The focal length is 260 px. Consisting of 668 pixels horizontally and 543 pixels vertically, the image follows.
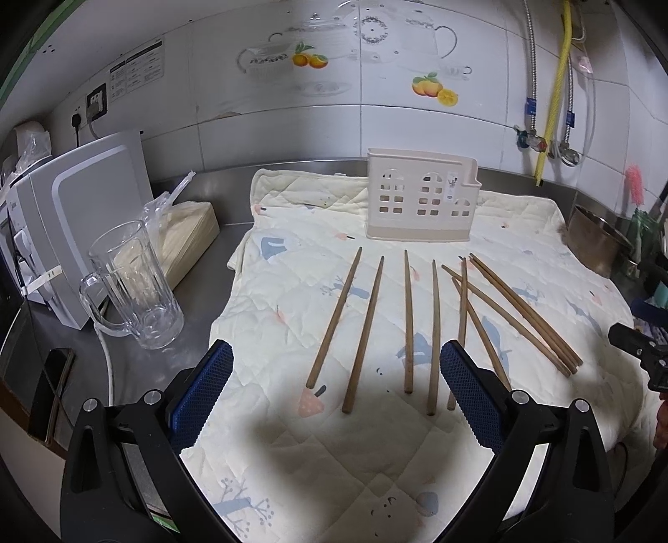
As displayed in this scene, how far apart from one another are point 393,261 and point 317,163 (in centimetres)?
23.5

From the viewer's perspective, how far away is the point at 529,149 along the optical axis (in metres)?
0.438

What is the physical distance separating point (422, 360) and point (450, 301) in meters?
0.101

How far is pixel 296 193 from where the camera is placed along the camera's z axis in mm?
460

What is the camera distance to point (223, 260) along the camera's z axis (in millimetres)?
400

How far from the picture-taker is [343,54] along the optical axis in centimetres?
35.0

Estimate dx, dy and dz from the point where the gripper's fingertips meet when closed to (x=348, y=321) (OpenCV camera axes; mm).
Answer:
(14, 21, 146)

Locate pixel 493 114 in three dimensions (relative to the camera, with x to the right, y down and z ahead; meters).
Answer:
(0.340, -0.336, 0.404)

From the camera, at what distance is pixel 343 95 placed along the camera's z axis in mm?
400

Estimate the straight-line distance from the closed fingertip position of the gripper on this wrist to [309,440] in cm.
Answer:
10.7

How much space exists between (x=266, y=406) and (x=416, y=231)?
0.343m

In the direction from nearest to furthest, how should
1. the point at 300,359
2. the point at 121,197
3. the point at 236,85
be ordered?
the point at 300,359, the point at 121,197, the point at 236,85

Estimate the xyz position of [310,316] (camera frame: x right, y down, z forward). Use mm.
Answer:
(-29, 52, 283)

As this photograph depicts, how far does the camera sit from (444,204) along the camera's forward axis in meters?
0.381

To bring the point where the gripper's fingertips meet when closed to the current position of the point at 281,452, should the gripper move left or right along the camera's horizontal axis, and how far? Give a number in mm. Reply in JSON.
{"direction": "left", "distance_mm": 42}

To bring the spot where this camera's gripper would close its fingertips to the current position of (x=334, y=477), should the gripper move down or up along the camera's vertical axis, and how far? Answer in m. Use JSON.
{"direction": "down", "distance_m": 0.116}

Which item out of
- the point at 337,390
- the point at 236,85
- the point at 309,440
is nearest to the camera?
the point at 309,440

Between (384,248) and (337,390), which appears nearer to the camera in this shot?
(337,390)

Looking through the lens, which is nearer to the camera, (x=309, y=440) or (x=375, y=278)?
(x=309, y=440)

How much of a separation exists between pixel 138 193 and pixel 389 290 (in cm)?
47.1

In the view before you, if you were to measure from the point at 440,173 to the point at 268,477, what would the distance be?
42.1 centimetres

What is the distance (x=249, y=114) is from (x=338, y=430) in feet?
1.694

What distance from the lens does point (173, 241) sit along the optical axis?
0.345m

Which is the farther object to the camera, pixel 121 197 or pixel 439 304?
pixel 121 197

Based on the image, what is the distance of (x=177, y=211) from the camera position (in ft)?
1.320

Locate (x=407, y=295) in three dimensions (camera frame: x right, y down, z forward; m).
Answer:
(0.087, 0.032, 0.306)

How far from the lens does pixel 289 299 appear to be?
0.999 feet
